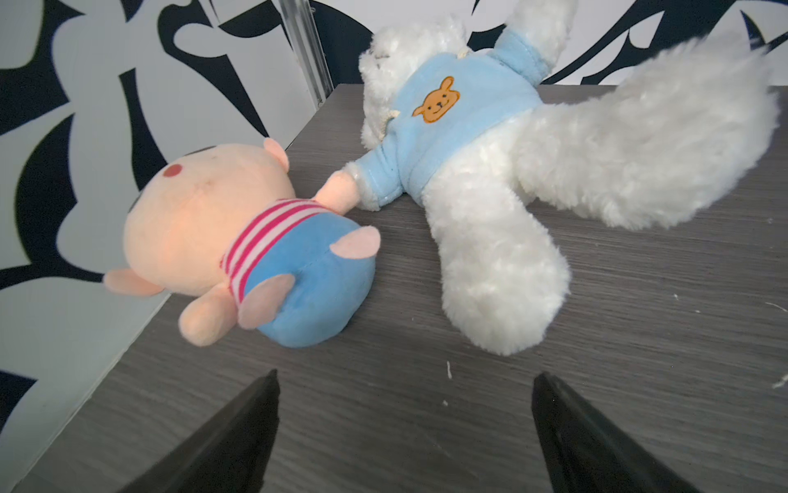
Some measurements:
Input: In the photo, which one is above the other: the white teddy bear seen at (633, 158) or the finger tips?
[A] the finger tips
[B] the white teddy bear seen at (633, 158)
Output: [B] the white teddy bear seen at (633, 158)
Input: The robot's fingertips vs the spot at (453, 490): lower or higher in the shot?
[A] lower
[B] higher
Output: [B] higher
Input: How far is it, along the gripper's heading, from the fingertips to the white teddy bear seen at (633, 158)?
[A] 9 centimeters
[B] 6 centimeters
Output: [B] 6 centimeters
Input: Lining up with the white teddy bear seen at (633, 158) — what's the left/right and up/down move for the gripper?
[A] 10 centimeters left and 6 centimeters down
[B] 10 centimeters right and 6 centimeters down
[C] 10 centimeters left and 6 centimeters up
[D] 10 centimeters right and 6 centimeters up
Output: [D] 10 centimeters right and 6 centimeters up
